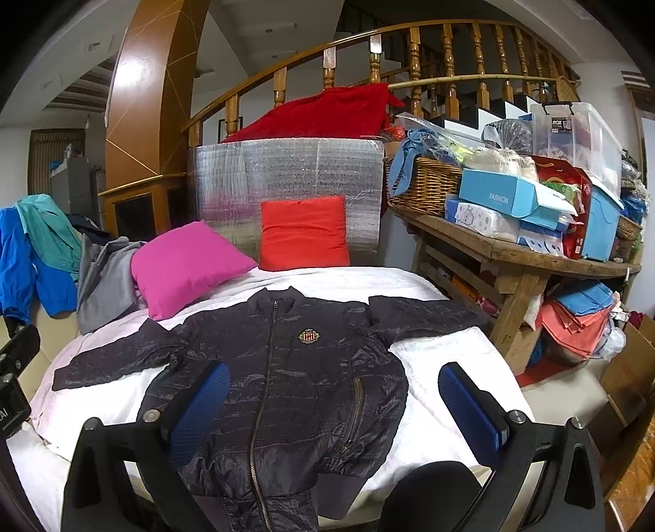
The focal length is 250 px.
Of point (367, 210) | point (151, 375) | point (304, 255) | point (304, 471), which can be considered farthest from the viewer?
point (367, 210)

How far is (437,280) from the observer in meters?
1.21

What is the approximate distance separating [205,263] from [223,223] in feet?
1.85

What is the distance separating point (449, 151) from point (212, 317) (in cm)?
91.1

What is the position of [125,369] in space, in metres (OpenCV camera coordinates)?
(-0.463, 0.184, 0.405)

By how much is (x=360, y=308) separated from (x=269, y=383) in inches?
12.66

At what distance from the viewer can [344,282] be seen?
883 millimetres

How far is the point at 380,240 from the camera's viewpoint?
132.1 cm

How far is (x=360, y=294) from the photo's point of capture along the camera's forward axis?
794 millimetres

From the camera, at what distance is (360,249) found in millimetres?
1304

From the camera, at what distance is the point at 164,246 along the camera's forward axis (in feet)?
2.35

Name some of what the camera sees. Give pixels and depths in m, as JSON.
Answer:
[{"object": "red cushion", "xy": [305, 233], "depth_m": 1.100}, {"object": "white blanket", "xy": [433, 356], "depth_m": 0.530}, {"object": "pink cushion", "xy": [184, 266], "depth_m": 0.690}, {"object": "dark quilted zip jacket", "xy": [286, 368], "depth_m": 0.464}, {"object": "cluttered wooden table", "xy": [516, 254], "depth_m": 0.515}]

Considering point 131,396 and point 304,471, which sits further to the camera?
point 131,396

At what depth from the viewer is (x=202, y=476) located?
246mm

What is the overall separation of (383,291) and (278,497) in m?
0.69

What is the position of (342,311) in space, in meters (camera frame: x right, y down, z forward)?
(0.030, 0.061, 0.648)

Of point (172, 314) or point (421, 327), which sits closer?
point (421, 327)

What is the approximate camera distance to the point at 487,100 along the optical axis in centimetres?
104.0
